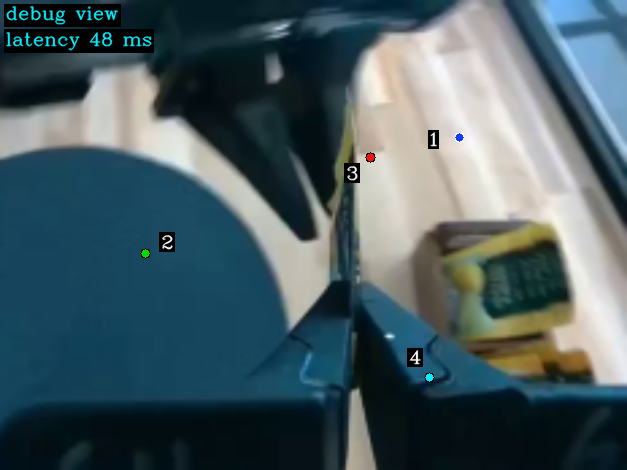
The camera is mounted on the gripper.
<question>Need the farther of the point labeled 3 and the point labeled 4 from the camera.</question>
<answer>point labeled 3</answer>
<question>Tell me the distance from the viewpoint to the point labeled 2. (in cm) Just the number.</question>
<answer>34.7</answer>
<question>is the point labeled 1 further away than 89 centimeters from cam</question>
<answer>no</answer>
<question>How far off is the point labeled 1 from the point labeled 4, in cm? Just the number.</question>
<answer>37.1</answer>
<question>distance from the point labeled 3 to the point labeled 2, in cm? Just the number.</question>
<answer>21.1</answer>
